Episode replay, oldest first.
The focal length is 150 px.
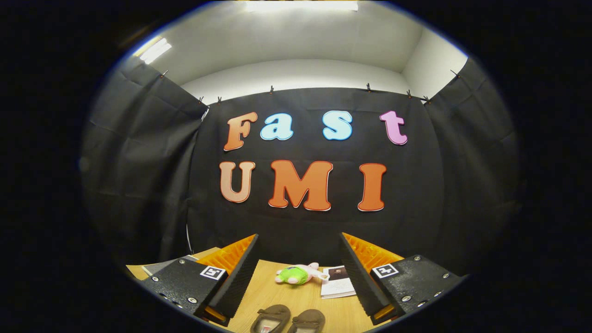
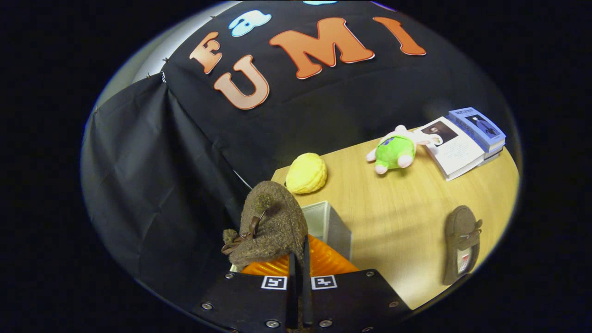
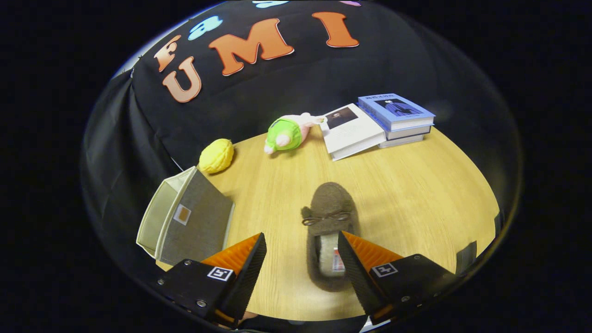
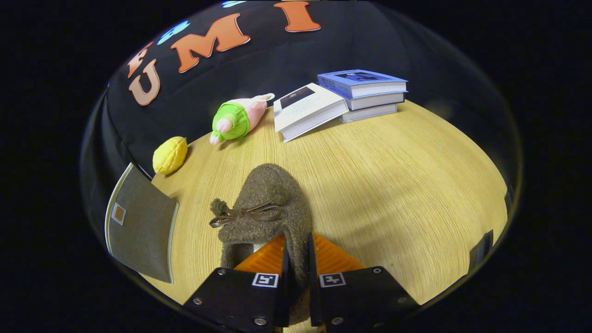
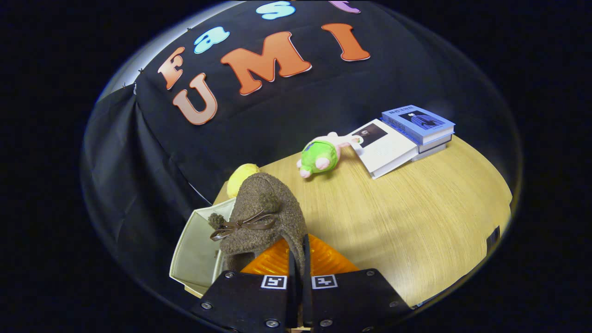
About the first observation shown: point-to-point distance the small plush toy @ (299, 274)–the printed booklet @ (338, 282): 6.5 inches
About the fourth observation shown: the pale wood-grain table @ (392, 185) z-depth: 7.2 inches
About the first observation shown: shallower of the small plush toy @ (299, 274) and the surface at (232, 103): the small plush toy @ (299, 274)
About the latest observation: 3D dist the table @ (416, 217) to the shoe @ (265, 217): 12.2 inches
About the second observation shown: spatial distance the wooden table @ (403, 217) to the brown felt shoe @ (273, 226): 13.0 inches
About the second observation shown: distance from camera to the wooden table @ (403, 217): 11.6 inches
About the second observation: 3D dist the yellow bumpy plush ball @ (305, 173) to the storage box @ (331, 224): 11.2 inches
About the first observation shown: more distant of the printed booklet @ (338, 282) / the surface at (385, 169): the surface at (385, 169)
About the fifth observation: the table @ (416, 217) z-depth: 9.6 inches
